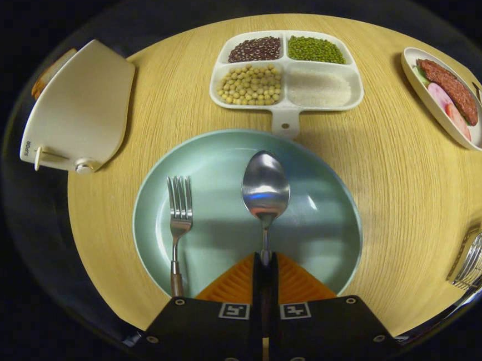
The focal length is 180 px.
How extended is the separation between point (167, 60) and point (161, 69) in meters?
0.03

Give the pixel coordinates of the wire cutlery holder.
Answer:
[481,258]

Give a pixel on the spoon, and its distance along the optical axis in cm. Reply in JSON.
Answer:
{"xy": [265, 189], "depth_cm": 14.6}

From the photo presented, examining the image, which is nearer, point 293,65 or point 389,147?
point 389,147

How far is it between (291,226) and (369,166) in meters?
0.10

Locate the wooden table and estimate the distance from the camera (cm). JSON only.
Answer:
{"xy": [395, 197], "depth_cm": 13.4}

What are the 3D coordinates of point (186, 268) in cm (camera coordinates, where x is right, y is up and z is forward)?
(-6.3, -10.7, 16.8)

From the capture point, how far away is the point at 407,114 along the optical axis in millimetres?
133

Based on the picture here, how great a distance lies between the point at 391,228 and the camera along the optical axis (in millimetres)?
132

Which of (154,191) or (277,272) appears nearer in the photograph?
(277,272)

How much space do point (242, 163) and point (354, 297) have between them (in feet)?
0.47

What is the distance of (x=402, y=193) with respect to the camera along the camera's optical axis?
13.2cm

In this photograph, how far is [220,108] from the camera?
7.53 inches

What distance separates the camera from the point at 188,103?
205mm

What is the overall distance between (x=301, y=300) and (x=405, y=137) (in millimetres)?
207

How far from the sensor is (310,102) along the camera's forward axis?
157 millimetres

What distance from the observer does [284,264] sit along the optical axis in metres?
0.12

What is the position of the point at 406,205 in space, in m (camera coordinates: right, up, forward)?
(0.169, -0.030, 0.129)

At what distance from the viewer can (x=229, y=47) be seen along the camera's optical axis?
7.53 inches

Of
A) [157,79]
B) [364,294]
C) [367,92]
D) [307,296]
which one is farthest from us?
[157,79]

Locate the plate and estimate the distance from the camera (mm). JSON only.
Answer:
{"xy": [318, 225], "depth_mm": 142}
